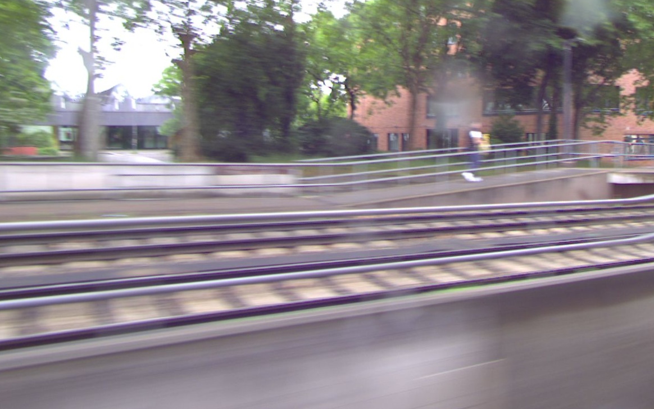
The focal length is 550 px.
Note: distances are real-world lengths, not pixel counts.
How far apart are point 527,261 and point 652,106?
36.9m

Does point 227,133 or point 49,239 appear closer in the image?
point 49,239

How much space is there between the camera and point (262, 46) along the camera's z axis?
2491 centimetres

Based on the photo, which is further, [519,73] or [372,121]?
[372,121]

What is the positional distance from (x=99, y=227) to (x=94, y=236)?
17 centimetres

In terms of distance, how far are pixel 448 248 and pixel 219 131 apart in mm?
18756

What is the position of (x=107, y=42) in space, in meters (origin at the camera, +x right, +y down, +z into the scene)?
(-9.67, -6.87, 24.32)

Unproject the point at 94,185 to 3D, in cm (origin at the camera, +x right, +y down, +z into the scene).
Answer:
(-485, -41, 1177)

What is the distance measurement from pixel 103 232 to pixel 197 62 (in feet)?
59.8

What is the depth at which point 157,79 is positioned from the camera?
46.1m

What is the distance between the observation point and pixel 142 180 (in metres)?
12.3

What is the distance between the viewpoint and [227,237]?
851 cm

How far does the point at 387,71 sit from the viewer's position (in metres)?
36.7

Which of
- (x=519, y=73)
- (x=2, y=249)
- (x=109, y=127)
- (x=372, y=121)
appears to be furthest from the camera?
(x=372, y=121)

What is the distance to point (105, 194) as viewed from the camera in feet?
39.0

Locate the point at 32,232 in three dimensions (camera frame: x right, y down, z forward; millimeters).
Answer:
(-4426, 386, 8575)

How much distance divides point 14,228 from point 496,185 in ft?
35.9

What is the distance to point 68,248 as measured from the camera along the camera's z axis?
24.6 feet

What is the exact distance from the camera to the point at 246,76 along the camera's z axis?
80.5 ft

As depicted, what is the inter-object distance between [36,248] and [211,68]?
63.4ft

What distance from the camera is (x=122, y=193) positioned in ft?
39.8

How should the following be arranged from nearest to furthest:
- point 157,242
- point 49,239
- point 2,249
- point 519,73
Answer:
point 2,249, point 157,242, point 49,239, point 519,73

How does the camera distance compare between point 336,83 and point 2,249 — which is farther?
point 336,83
